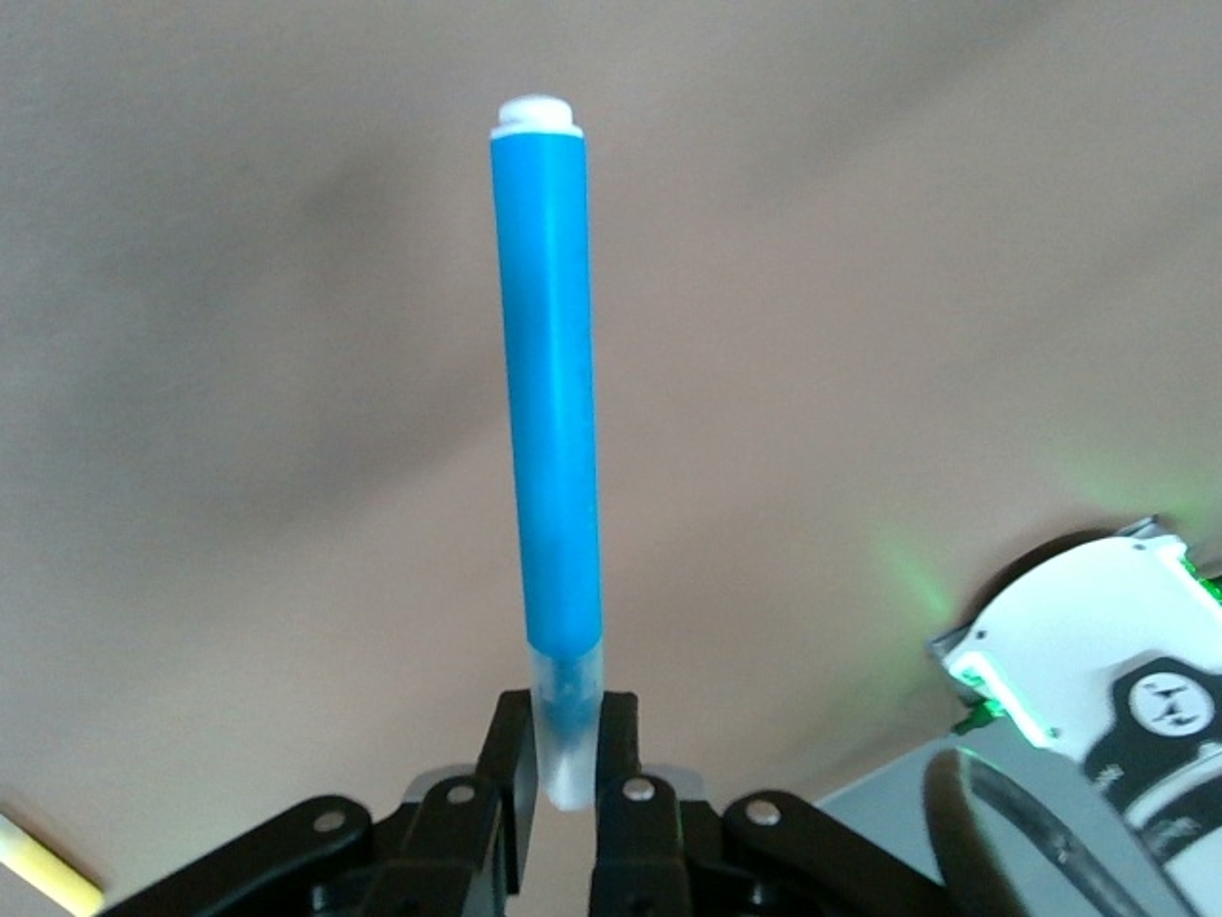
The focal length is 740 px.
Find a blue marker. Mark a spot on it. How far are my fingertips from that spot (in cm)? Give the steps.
Where the fingertips would meet: at (566, 730), depth: about 16.4 cm
Blue marker: at (547, 421), depth: about 12.2 cm
Ahead = object depth - fingertip depth = 12.2 - 16.4 = -4.2 cm
Right of the fingertips: about 0.0 cm
Down from the fingertips: about -6.6 cm
Total distance = sqrt(ahead^2 + right^2 + down^2) = sqrt((-4.2)^2 + 0.0^2 + (-6.6)^2) = 7.8 cm
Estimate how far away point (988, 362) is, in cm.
37.6
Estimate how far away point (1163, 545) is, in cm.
52.0
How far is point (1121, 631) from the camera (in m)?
0.475
